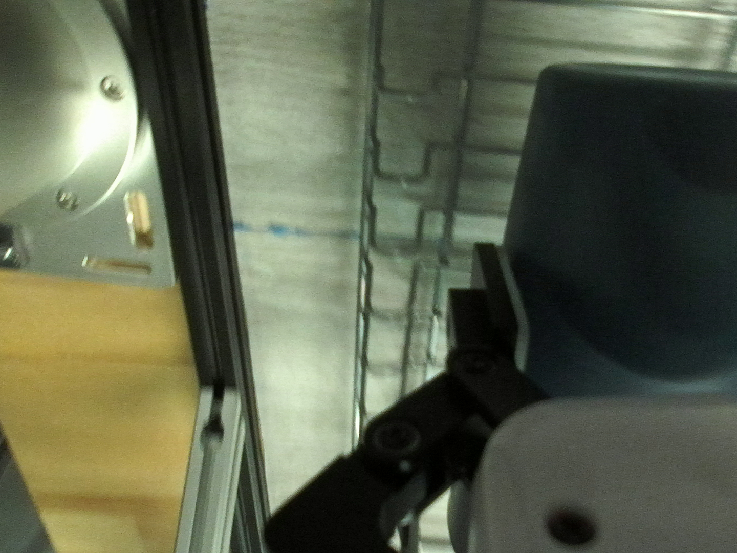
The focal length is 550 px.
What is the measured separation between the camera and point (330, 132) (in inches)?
8.33

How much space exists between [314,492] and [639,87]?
10.3 cm

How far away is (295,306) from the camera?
0.834ft

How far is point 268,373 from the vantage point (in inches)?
10.89

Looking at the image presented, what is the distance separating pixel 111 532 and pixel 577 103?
368 millimetres

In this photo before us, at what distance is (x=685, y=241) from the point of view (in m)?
0.115

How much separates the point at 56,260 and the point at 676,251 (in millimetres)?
247

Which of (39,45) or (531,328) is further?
(39,45)

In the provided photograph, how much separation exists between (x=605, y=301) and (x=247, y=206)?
0.153 metres

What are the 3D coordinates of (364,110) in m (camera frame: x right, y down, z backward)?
(-0.001, -0.061, -0.205)

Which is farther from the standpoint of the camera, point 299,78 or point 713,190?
point 299,78

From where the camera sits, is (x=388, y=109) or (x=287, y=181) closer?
(x=388, y=109)

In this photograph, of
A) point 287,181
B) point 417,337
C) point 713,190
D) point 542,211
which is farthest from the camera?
point 417,337

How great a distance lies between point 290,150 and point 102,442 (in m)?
0.205

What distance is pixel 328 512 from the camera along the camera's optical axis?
0.295ft

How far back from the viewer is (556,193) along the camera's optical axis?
0.129 meters

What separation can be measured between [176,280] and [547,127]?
0.593ft

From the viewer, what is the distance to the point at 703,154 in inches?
4.31

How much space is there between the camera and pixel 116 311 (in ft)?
0.878

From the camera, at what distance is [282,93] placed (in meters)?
0.207

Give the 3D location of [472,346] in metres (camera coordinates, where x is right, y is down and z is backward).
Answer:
(0.021, 0.014, -0.112)

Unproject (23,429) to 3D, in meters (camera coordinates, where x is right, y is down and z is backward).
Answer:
(-0.187, 0.083, -0.316)

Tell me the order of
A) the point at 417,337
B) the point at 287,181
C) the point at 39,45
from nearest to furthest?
the point at 39,45
the point at 287,181
the point at 417,337
